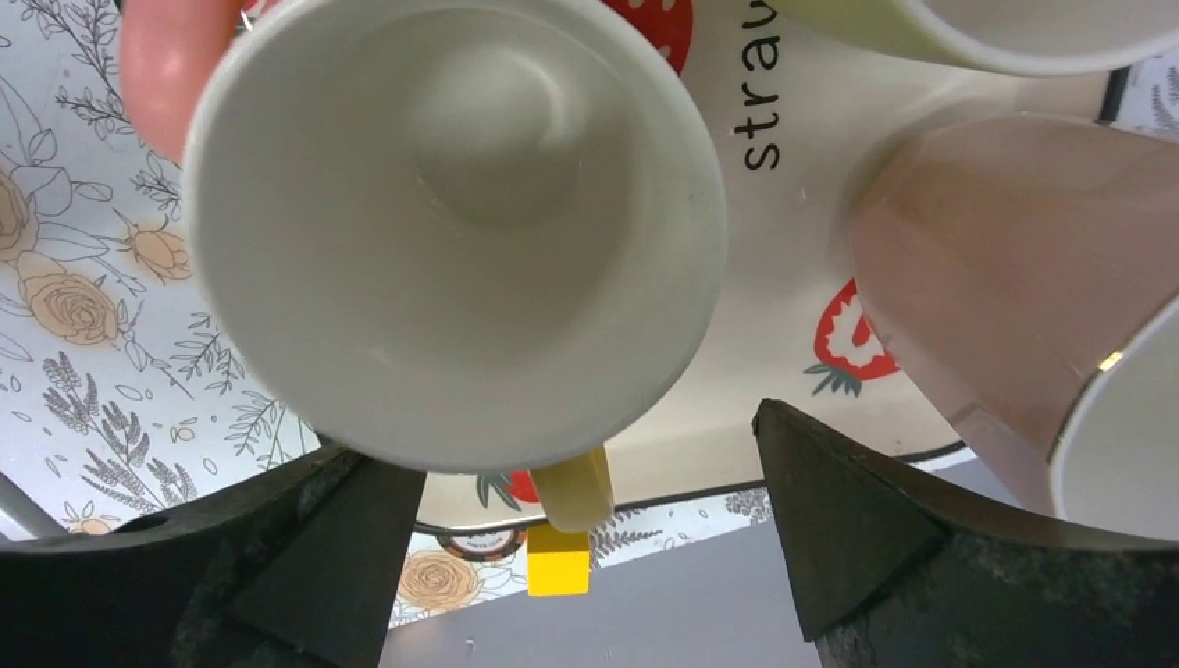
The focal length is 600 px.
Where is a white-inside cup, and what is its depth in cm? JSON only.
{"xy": [459, 223], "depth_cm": 14.7}
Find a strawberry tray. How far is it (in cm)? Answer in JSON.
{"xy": [779, 306], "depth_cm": 21.5}
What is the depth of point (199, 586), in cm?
6.5
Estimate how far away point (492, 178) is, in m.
0.15
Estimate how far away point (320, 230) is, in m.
0.11
